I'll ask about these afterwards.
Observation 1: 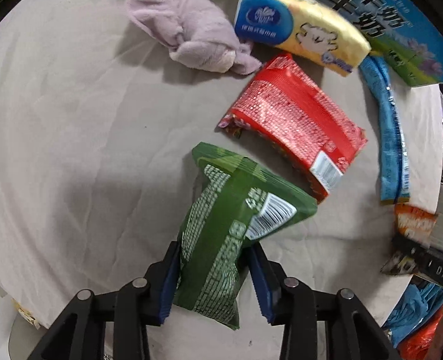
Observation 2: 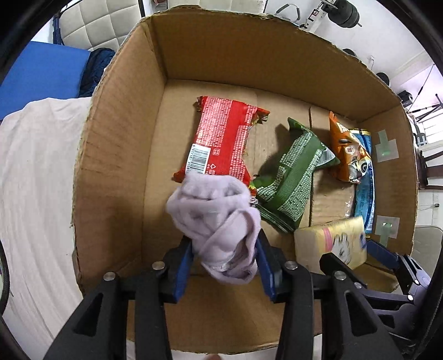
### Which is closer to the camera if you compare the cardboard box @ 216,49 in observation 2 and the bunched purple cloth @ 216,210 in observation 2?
The bunched purple cloth

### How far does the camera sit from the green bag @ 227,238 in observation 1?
7.8 cm

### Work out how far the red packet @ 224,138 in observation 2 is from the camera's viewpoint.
15.0 cm

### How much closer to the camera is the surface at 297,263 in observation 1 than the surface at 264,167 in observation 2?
6.3 cm

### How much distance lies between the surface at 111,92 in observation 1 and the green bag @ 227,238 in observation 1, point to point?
12.1 cm

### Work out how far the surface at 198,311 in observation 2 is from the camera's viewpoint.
10.5 cm

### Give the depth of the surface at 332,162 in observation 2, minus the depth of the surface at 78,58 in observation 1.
6.0 cm

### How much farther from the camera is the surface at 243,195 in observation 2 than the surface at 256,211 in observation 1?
2.1 cm

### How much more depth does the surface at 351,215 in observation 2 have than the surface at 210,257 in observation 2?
9.9 cm

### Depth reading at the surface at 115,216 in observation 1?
11.0 cm

